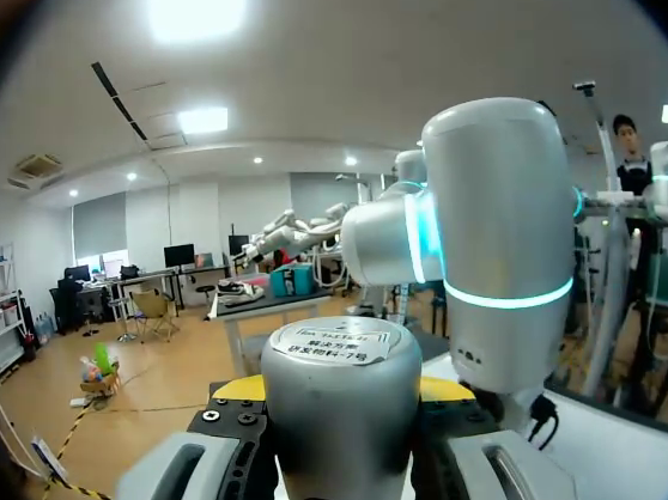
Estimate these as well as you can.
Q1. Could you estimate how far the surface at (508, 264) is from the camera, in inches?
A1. Maybe 4.3 in.

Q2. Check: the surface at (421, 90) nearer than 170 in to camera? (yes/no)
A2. Yes

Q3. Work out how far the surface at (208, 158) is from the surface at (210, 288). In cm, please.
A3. I get 214.0 cm.

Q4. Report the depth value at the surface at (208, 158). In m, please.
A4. 3.577 m, roughly.

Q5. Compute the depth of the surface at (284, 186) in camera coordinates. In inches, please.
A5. 202.8 in.

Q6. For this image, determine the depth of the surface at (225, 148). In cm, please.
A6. 335.5 cm from the camera.

